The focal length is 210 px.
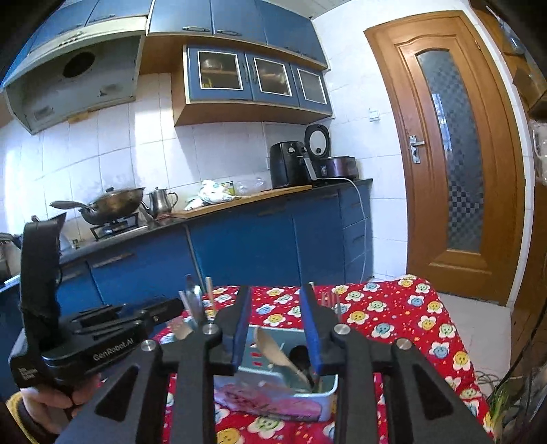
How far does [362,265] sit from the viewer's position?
1423mm

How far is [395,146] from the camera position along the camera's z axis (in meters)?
1.116

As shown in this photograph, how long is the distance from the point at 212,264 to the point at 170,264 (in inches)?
6.32

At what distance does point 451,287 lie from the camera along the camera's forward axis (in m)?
0.983

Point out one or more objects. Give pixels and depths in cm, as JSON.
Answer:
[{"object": "wooden spoon", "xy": [274, 352], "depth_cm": 19.3}, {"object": "pink printed panel", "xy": [270, 401], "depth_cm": 17.4}]

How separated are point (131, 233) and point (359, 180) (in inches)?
50.65

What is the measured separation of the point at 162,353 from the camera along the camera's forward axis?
0.221 ft

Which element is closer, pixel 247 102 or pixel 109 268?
pixel 109 268

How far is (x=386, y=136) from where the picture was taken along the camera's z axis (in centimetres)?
114.2

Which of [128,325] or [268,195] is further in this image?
[268,195]

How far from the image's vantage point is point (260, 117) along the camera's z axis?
124.3 cm

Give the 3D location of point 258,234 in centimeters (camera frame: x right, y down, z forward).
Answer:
(-6.3, -1.1, 85.2)

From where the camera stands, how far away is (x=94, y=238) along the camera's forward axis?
0.678 m

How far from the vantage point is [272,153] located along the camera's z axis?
123.0 centimetres

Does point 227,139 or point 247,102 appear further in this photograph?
point 227,139

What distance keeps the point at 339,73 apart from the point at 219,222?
1465 mm

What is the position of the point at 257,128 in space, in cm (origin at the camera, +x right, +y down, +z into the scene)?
(-11.8, -77.2, 135.1)

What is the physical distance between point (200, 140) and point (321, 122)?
3.203ft
